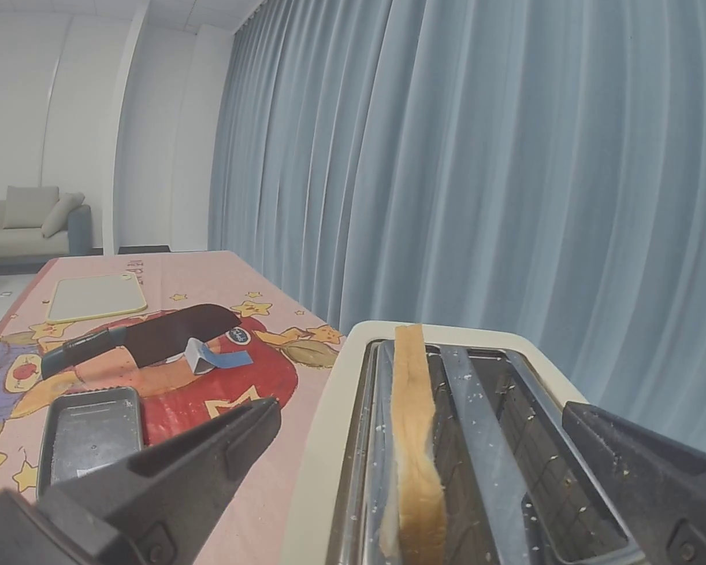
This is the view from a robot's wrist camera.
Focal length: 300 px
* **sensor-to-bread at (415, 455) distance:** 0.067 metres
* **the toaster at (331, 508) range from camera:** 0.076 metres
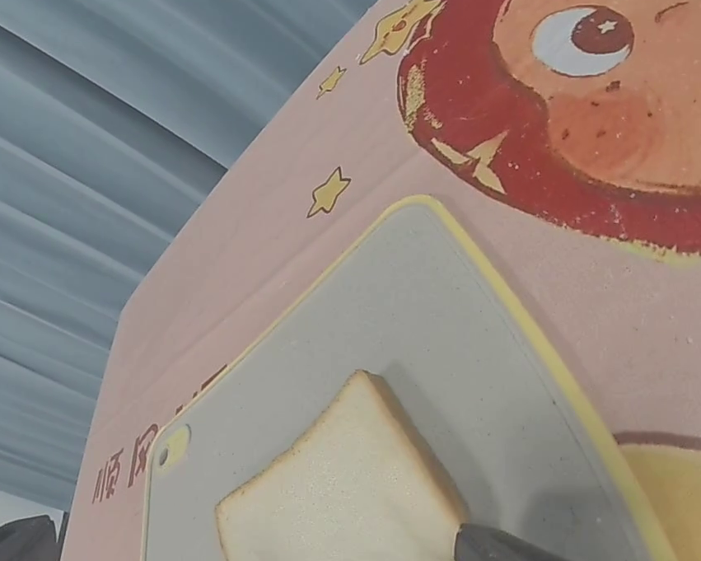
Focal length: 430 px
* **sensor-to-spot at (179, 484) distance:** 0.222 metres
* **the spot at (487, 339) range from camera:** 0.135 metres
